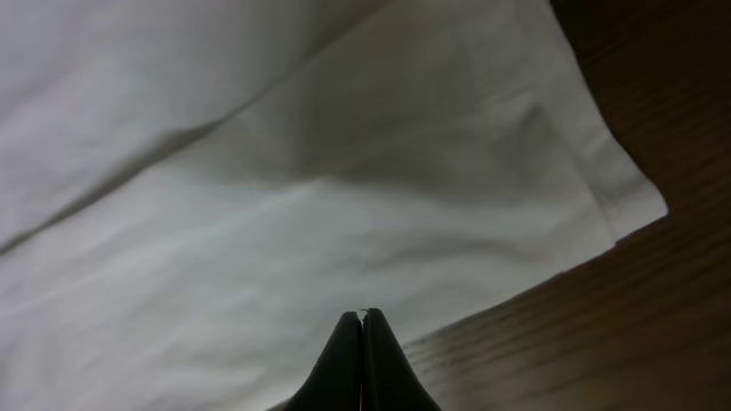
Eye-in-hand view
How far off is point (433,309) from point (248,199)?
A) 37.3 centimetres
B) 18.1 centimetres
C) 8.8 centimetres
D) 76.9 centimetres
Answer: C) 8.8 centimetres
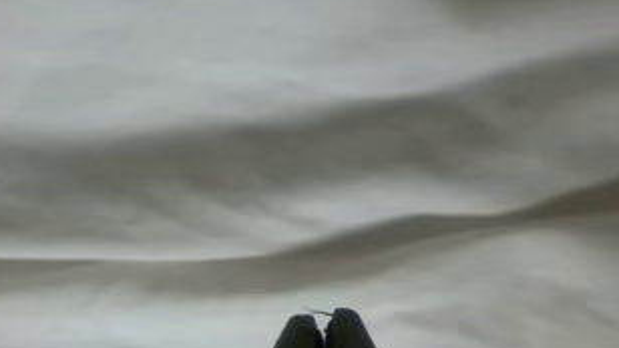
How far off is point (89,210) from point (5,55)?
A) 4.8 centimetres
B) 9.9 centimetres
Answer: A) 4.8 centimetres
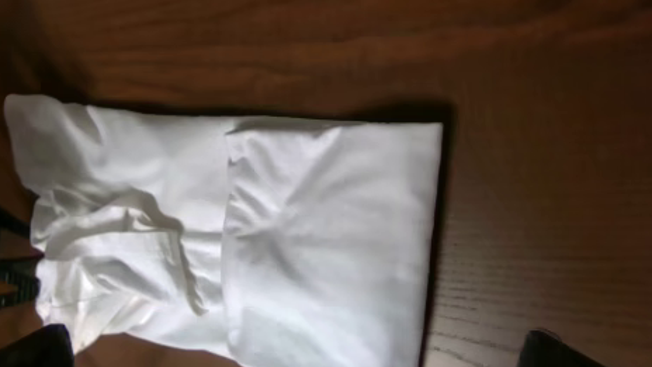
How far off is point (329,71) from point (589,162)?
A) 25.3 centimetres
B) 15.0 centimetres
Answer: B) 15.0 centimetres
